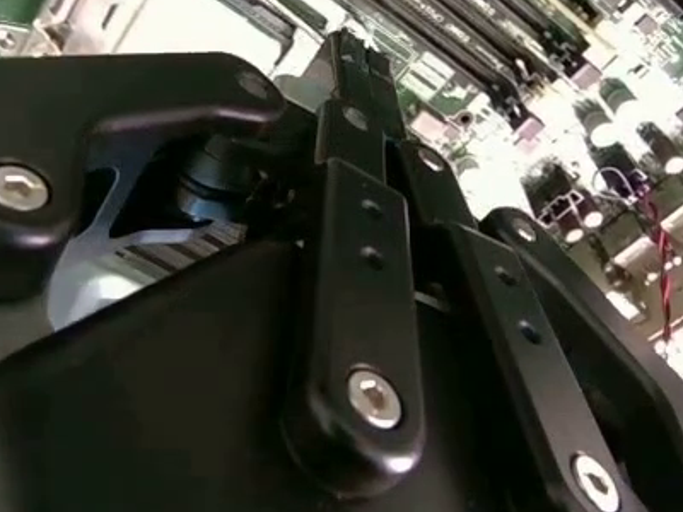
Operator: What depth would a depth sensor at the camera report for point (291, 139) in cm? Roughly is fine.
Robot: 12 cm
Operator: Does point (525, 52) lie beyond 40 cm of the camera? Reply YES or NO.
Robot: NO
Operator: Depth reading at point (547, 122) in cm? Roughly is fine.
Robot: 19 cm
